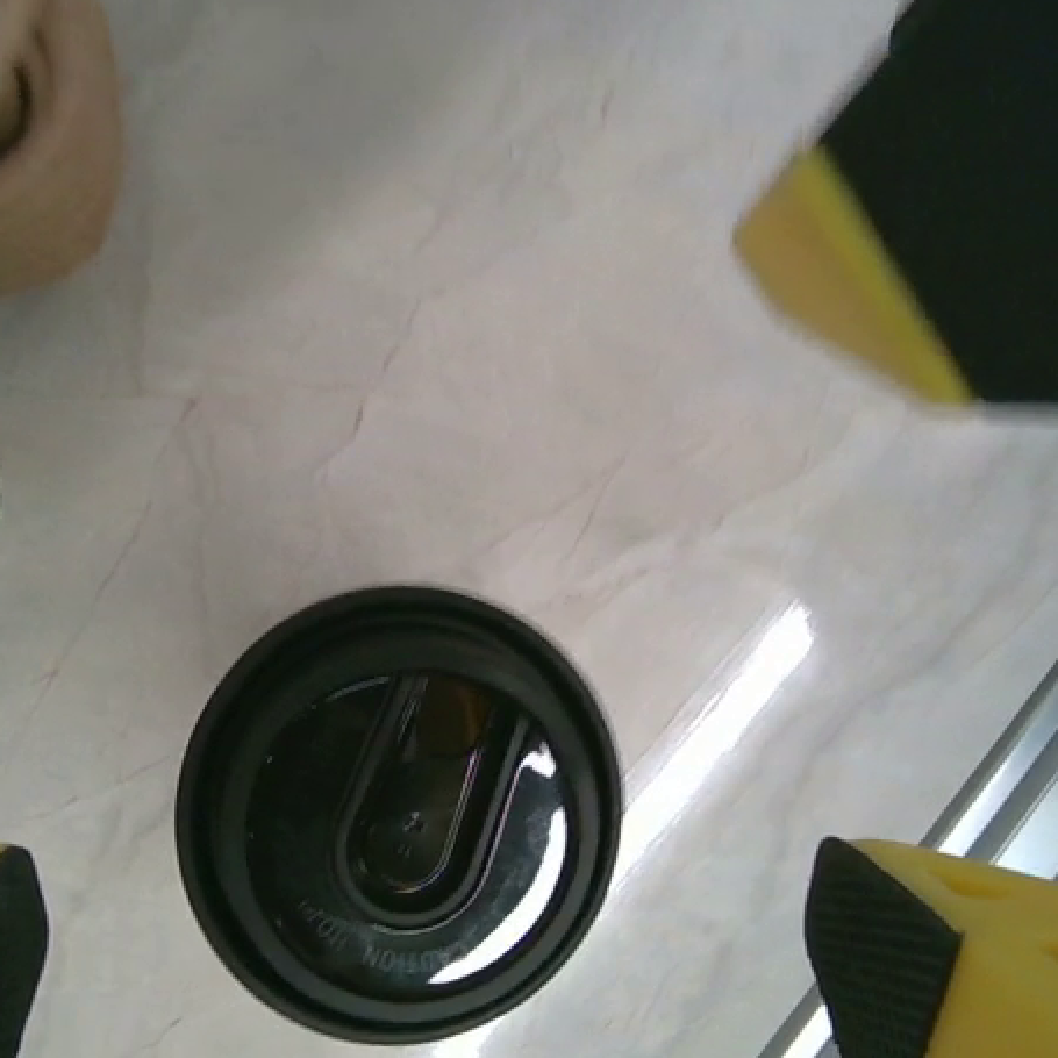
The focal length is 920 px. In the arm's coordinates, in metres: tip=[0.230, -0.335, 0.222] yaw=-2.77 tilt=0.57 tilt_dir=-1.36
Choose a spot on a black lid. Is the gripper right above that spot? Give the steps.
Black lid: pixel (401, 791)
Going straight down, the gripper lands at: (377, 780)
Gap right in the picture ≈ 0.004 m
Gap up in the picture ≈ -0.003 m
Picture right, in the arm's axes = (cos(yaw), sin(yaw)) = (cos(-2.77), sin(-2.77)) = (-0.932, -0.363)
Picture up, in the arm's axes = (-sin(yaw), cos(yaw)) = (0.363, -0.932)
Move = gap right × picture right + gap up × picture up = 0.004 × (-0.932, -0.363) + (-0.003) × (0.363, -0.932) = (-0.005, 0.001) m
Goal = tip + move = (0.230, -0.335) + (-0.005, 0.001) = (0.225, -0.334) m
Length of the move = √((-0.005)² + 0.001²) = 0.005 m
Lined up (within 0.02 m)? 0.005 < 0.02, so yes
